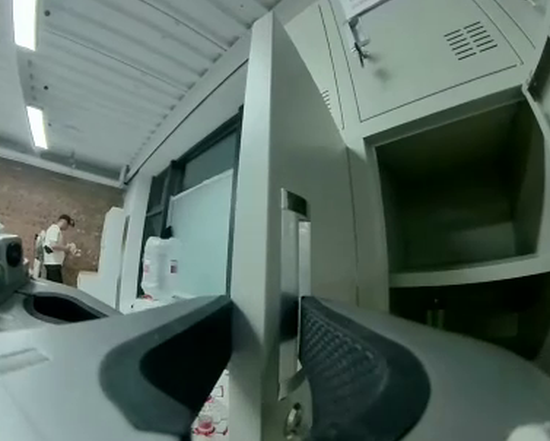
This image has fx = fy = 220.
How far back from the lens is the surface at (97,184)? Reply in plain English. The camera sees the surface at (97,184) at a depth of 3.63 m.
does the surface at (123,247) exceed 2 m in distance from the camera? yes
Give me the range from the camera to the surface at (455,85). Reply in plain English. The picture puts the surface at (455,85) at a depth of 0.22 m.
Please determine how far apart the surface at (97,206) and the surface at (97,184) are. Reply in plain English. The actual distance between the surface at (97,206) and the surface at (97,184) is close to 0.45 m.
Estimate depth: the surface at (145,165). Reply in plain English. The distance between the lens and the surface at (145,165) is 3.21 m.
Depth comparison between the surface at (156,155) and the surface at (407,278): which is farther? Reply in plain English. As for the surface at (156,155) and the surface at (407,278), the farther away is the surface at (156,155).
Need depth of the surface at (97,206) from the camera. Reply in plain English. Seen from the camera, the surface at (97,206) lies at a depth of 3.61 m.
